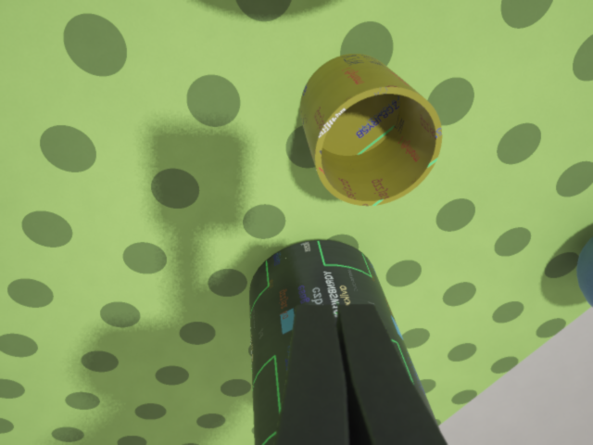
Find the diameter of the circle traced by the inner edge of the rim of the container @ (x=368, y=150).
3.6 cm
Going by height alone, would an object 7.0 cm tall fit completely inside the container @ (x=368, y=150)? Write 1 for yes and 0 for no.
0
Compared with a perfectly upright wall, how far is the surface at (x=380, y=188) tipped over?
0 deg
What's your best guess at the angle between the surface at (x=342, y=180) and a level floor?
90 deg
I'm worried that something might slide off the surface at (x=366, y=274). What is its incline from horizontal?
89 deg
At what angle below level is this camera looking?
53 deg
